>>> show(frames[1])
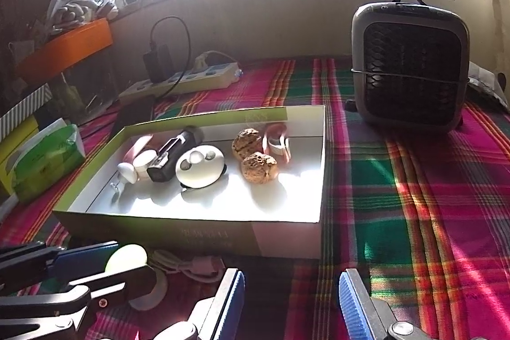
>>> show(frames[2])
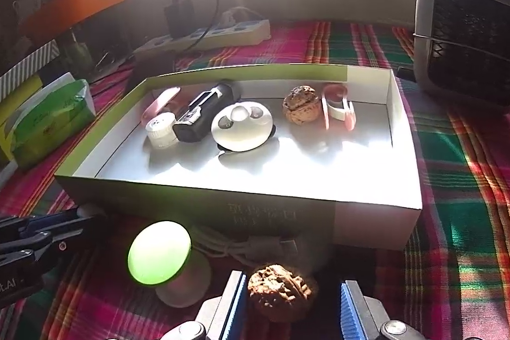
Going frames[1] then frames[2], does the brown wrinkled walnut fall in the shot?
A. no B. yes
B.
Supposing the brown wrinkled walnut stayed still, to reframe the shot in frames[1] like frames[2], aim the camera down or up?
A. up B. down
A.
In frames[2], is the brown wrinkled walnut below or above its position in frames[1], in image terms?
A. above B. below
B.
